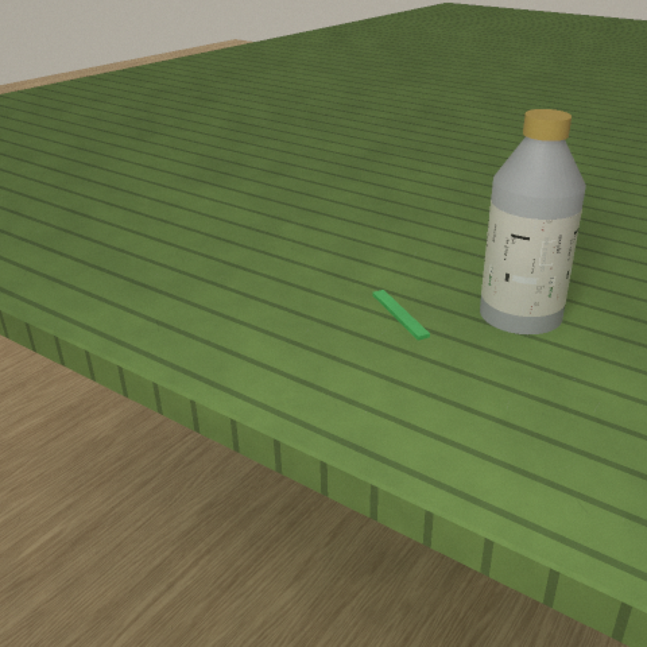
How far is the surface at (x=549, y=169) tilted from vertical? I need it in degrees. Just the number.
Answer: 32
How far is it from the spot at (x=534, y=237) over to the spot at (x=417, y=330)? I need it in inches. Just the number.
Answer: 4.1
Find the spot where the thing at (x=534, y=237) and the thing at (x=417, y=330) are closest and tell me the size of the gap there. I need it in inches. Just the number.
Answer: 2.0
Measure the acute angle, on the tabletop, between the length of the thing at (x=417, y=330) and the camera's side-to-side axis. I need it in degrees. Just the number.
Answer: 67
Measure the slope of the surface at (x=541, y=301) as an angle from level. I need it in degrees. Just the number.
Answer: 90
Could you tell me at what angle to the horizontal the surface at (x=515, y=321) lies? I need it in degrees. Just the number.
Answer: 90
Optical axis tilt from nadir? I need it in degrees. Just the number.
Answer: 59
